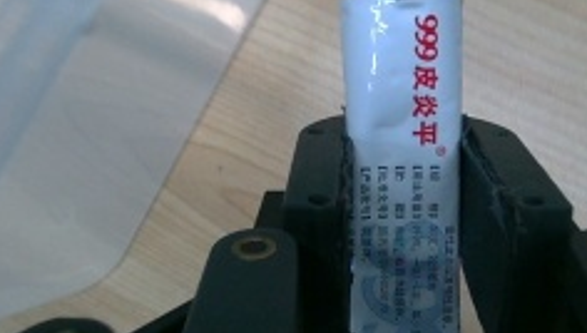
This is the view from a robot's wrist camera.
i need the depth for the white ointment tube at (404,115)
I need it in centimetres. 9.0 centimetres.
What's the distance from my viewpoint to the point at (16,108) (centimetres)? 10.2 centimetres.
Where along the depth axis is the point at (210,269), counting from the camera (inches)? 2.7 inches.
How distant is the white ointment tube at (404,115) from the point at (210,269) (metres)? 0.042 metres.
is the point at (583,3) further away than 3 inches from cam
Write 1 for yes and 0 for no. 1
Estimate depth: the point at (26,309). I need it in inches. 7.9 inches.
